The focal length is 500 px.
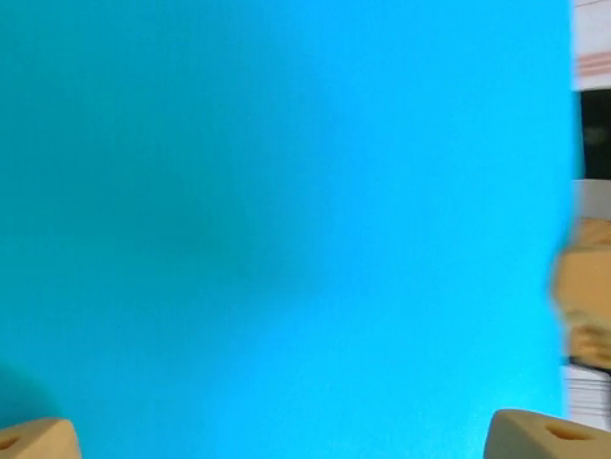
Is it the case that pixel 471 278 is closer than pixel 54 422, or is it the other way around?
pixel 54 422

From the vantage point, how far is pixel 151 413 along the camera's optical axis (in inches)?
3.97

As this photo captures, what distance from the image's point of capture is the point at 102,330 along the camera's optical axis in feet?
0.307

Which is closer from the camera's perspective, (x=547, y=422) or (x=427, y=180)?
(x=547, y=422)

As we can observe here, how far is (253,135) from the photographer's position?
0.355 ft

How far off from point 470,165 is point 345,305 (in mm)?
58

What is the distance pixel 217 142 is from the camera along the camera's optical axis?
104mm

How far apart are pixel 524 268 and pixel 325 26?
10.5 cm

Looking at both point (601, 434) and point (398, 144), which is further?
point (398, 144)

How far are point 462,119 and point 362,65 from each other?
0.038 metres

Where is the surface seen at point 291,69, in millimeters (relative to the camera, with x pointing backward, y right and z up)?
(-112, -3, 35)

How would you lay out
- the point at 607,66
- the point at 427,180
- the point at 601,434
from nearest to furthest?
the point at 601,434 → the point at 427,180 → the point at 607,66

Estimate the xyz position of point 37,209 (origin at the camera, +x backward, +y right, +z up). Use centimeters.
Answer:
(-8.5, -4.8, 0.4)

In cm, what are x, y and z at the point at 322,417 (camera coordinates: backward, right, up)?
(-12.7, 0.4, -4.9)

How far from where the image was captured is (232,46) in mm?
103

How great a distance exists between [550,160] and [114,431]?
0.509 feet

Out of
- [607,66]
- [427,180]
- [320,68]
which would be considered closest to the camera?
[320,68]

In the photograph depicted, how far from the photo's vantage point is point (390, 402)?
0.141 metres

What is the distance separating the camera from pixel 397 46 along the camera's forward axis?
0.422 ft

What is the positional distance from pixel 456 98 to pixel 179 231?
3.46 inches

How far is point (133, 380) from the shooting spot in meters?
0.098

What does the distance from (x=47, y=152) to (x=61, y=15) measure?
2.4cm

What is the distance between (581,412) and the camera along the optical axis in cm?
65.2
